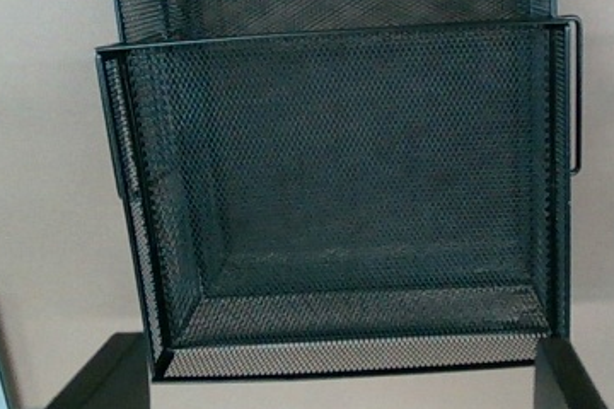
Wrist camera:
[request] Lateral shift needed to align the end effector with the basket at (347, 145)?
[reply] 2.0 centimetres to the left
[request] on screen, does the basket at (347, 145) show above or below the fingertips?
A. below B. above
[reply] B.
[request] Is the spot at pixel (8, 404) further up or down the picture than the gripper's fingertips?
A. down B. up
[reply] A.
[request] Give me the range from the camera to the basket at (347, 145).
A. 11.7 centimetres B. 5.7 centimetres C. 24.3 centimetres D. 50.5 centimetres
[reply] D.
